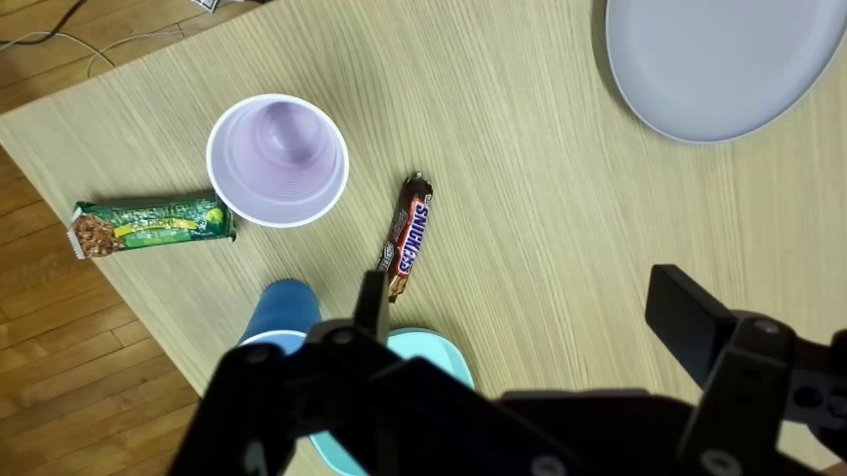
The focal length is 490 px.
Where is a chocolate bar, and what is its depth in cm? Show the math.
Position in the image: (401, 248)
Endpoints: (389, 232), (421, 242)
Apparent size = √((421 - 389)² + (242 - 232)²) = 34 px
Physical size ≈ 3.4 cm
Depth = focal length × physical size / apparent size = 490 × 3.4 / 34 = 49.0 cm
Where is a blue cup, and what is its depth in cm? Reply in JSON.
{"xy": [286, 315], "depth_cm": 41.4}
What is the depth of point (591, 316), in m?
0.57
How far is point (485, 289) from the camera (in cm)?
53.4
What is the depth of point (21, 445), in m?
1.29
